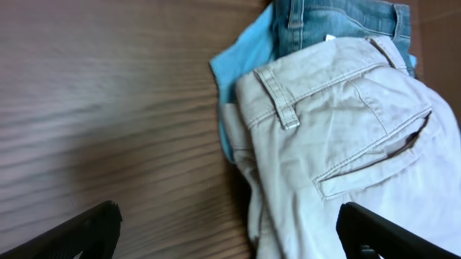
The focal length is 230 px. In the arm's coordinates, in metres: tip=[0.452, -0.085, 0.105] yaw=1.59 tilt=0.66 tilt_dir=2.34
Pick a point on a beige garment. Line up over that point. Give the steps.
Beige garment: at (343, 133)
Where the gripper would land: (162, 171)
Error right in the picture ≈ 0.111 m
Error up in the picture ≈ 0.033 m
Picture right, in the arm's axes = (cos(yaw), sin(yaw)) = (cos(1.59), sin(1.59)) = (-0.019, 1.000)
Picture up, in the arm's axes = (-sin(yaw), cos(yaw)) = (-1.000, -0.019)
Move = error right * picture right + error up * picture up = 0.111 * (-0.019, 1.000) + 0.033 * (-1.000, -0.019) = (-0.035, 0.110) m
Target = tip + move = (0.452, -0.085) + (-0.035, 0.110) = (0.417, 0.025) m
Length of the move = sqrt((-0.035)^2 + 0.110^2) = 0.115 m
Lined up to begin with (within 0.02 m)? 0.115 >= 0.02, so no
